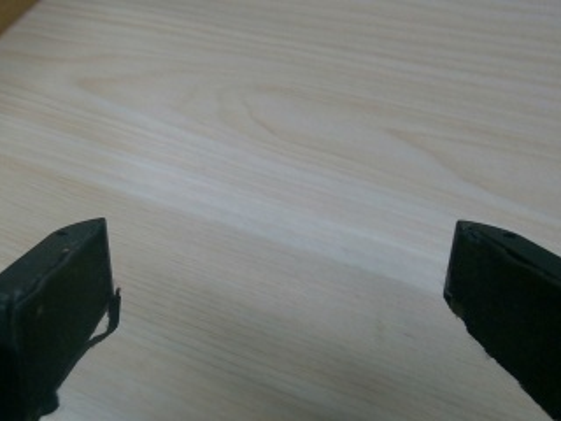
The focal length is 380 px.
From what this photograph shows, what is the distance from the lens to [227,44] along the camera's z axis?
0.679 feet

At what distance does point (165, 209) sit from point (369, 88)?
4.54 inches

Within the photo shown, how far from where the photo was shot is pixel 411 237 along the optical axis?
0.504ft

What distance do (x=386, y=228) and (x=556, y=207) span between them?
0.227 ft

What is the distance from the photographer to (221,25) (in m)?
0.215

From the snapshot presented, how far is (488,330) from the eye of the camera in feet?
0.272

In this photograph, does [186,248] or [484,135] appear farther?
[484,135]

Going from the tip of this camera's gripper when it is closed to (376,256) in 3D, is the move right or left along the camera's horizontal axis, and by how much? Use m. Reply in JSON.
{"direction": "right", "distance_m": 0.038}

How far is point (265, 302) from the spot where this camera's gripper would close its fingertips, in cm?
3.8

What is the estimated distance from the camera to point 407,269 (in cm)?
14.7

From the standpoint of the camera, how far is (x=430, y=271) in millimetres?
147

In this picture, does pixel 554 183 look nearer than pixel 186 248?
No

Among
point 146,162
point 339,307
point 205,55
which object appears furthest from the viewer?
point 205,55

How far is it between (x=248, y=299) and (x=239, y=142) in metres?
0.072

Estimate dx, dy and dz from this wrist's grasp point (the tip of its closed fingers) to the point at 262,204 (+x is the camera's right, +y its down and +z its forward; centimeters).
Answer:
(-0.6, -0.9, 4.6)

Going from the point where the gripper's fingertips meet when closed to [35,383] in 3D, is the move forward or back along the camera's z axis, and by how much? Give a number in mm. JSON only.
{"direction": "back", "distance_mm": 54}

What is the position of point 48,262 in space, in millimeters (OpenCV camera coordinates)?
(-42, 9, 65)

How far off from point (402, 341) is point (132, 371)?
9.3 cm

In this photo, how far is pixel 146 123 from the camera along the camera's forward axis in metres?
0.177

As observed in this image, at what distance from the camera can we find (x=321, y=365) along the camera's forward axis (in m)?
0.130

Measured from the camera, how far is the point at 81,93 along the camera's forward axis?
18.6cm

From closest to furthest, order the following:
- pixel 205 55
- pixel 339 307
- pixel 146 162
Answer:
pixel 339 307, pixel 146 162, pixel 205 55

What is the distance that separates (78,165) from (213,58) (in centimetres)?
9.0

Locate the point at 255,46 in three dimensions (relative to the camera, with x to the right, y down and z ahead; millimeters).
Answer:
(-14, -89, 206)

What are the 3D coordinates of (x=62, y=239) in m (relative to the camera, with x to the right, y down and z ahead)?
(-0.044, 0.006, 0.073)

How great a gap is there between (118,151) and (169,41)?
3.12 inches

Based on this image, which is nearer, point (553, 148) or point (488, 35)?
point (553, 148)
